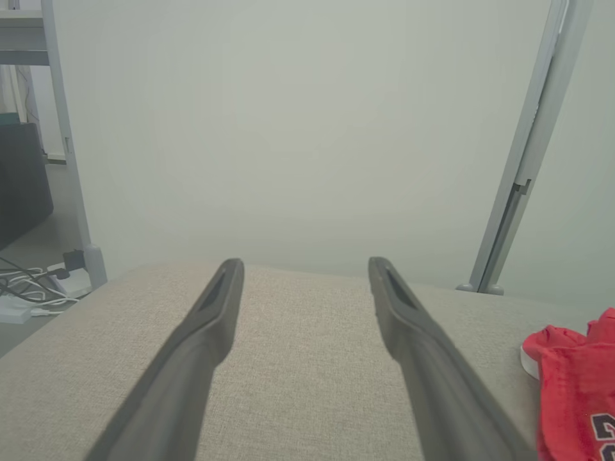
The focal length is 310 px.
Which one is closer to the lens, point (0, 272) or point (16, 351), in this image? Point (16, 351)
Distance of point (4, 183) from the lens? Roughly 132.6 cm
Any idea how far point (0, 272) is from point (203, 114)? Roughly 102.9 cm
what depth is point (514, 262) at Roughly 73.8 cm
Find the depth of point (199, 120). Roughly 68.6 cm
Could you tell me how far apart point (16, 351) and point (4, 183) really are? Roughly 145.3 cm
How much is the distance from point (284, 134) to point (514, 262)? Roughly 61.2 cm
